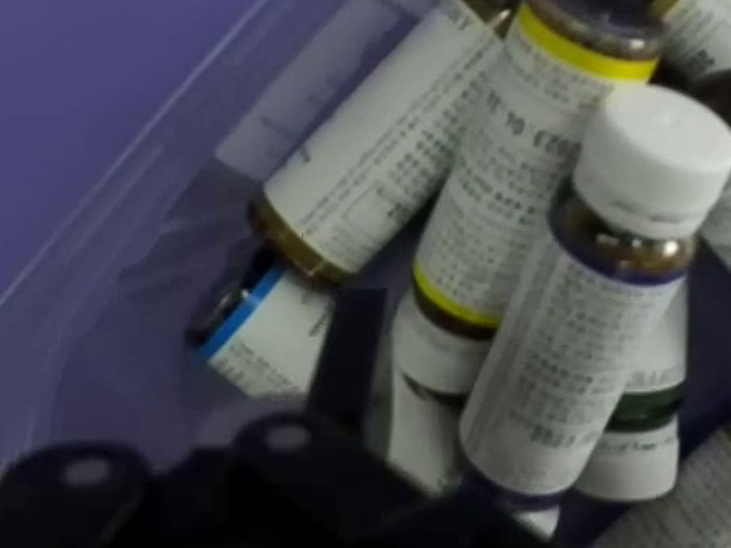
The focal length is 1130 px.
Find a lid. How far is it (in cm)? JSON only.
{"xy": [657, 153], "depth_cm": 16.2}
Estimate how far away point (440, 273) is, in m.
0.198
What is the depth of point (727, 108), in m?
0.180
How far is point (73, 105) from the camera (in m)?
0.220
